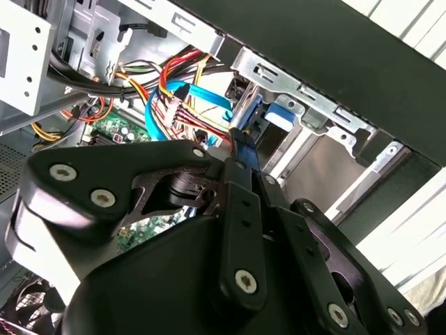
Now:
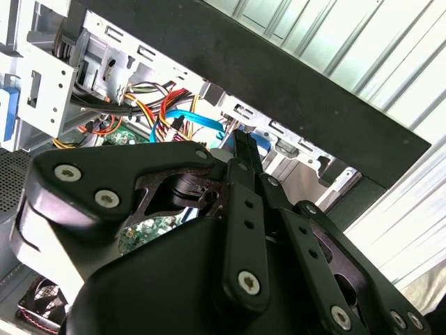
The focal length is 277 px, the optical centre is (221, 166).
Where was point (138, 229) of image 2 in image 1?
[132, 227]
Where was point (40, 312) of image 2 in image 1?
[23, 323]
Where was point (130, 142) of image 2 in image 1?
[122, 130]
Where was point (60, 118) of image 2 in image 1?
[37, 90]
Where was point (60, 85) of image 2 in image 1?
[34, 47]
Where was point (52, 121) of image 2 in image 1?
[26, 94]
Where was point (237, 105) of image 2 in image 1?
[258, 66]
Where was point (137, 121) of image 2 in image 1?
[130, 106]
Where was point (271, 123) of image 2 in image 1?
[300, 88]
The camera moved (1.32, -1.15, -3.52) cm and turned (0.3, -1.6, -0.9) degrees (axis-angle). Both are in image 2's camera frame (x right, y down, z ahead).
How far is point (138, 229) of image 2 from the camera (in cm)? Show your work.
Same point in image 1: (132, 227)
Lens distortion: small
Corrected for the turn = (132, 227) rotated by (-0.3, 1.6, 0.9) degrees = (139, 227)
Parallax in y = 227 - 229 = -2 px, too small to triangulate
Depth by eye ≈ 44.8 cm
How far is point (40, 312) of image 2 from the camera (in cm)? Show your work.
Same point in image 1: (23, 323)
Lens distortion: small
Corrected for the turn = (23, 323) rotated by (-0.3, 1.6, 0.9) degrees = (32, 319)
Parallax in x = 32 - 40 = -8 px, too small to triangulate
Depth by eye ≈ 36.2 cm
